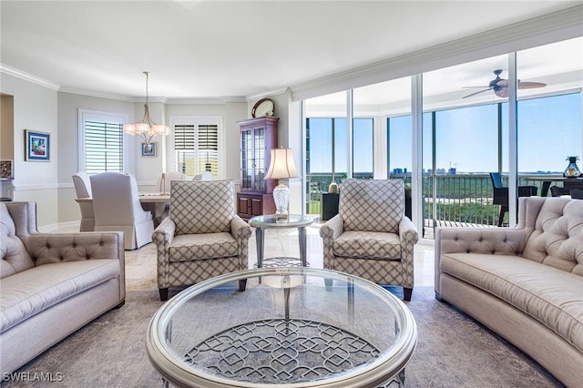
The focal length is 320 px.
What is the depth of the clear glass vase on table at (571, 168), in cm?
353.7
